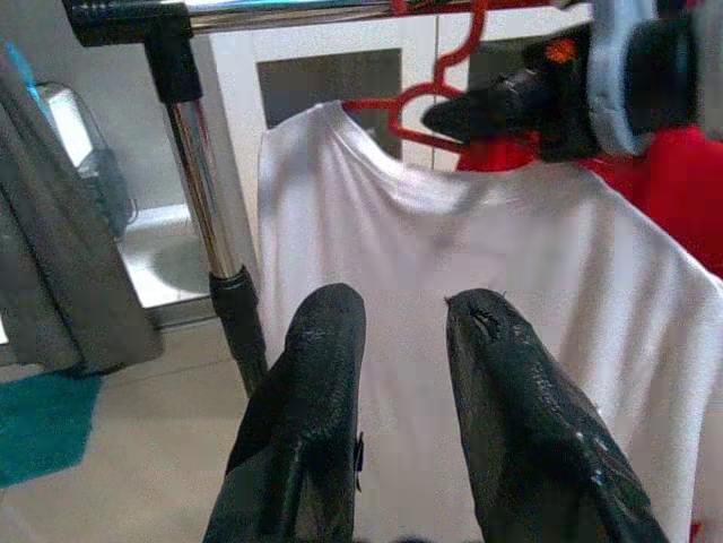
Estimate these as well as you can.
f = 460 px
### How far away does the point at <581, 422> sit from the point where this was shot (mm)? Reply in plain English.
Close to 60 mm.

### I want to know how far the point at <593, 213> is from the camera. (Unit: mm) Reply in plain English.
About 270 mm from the camera.

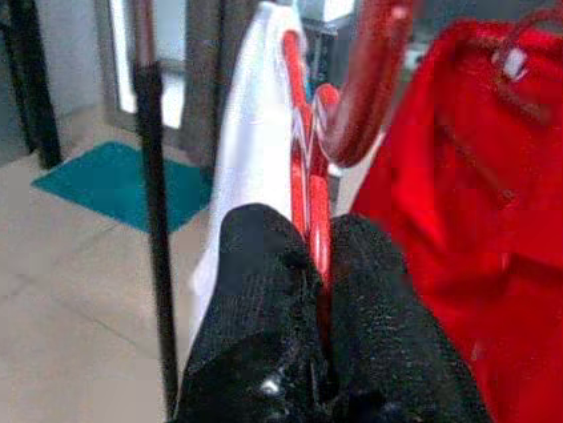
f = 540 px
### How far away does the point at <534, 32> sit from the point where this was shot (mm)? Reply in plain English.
Close to 336 mm.

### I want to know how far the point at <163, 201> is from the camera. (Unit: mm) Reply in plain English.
About 567 mm from the camera.

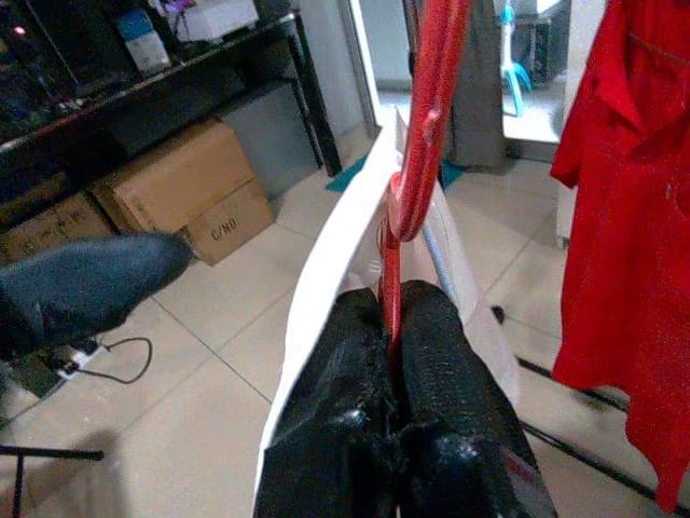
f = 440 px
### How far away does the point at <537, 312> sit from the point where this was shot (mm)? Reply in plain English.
Close to 1052 mm.

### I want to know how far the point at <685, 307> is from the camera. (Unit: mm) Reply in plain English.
About 471 mm from the camera.

